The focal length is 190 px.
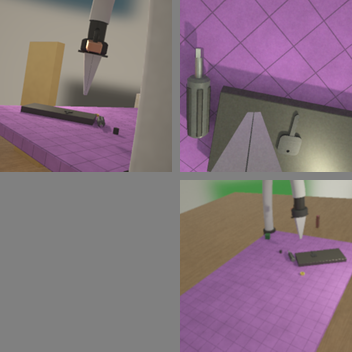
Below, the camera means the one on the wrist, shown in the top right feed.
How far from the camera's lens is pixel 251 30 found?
210 mm

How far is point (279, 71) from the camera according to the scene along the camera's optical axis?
0.750 ft

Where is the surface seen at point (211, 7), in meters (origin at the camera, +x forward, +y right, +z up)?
(0.200, -0.057, 0.083)

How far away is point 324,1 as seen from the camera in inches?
7.92

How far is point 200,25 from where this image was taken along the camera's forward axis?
206 mm

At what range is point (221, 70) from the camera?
8.91 inches

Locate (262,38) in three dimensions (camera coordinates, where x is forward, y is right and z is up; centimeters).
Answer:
(21.4, -0.4, 5.3)

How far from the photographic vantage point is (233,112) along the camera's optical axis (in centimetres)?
22.4

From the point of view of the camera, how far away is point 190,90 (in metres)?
0.208

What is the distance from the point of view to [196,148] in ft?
0.871

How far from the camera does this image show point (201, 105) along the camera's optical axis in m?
0.216

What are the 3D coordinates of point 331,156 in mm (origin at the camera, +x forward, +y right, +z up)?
(253, 84, -90)
